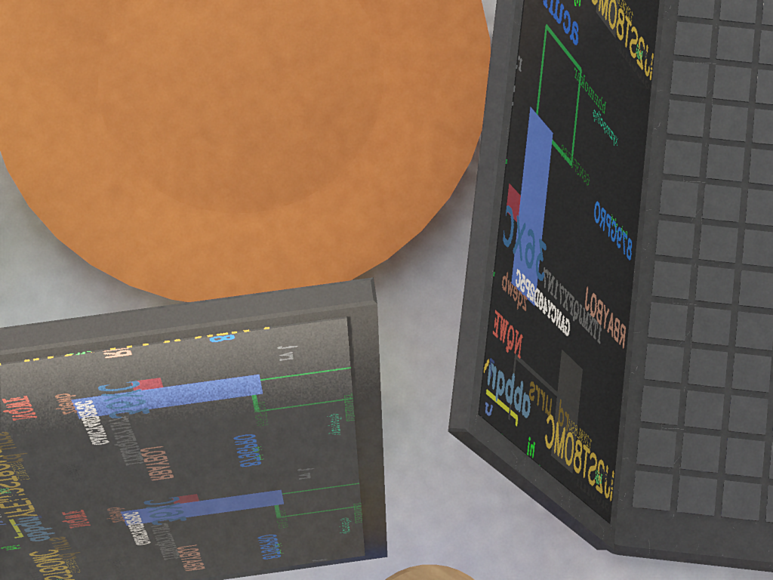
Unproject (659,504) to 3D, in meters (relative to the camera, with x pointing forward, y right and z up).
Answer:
(1.210, 0.117, -0.092)

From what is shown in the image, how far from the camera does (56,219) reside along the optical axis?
1.244 m

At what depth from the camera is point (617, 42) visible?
1213mm

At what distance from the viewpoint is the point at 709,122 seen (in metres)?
1.262

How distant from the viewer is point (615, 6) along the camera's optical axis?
1.211m

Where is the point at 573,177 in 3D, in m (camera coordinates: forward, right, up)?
(1.157, 0.076, 0.046)

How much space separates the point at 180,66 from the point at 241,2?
4.1 cm

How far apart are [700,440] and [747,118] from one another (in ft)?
0.493

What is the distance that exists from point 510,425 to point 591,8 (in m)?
0.197

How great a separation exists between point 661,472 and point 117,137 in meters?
0.286

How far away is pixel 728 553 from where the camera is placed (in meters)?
1.204

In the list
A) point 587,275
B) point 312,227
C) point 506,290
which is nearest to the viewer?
point 506,290

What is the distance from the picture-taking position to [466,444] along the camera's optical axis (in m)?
1.063

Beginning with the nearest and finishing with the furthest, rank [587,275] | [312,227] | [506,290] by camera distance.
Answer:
[506,290] → [587,275] → [312,227]

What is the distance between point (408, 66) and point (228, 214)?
0.106m

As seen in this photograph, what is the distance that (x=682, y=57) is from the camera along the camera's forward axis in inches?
50.07

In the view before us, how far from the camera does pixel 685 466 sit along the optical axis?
3.985 ft

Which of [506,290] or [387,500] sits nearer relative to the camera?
[506,290]

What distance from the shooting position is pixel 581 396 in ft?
3.823

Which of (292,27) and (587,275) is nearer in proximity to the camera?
(587,275)

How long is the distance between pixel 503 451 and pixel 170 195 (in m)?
0.253

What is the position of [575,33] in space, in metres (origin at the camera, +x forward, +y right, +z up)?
(1.161, 0.077, 0.105)
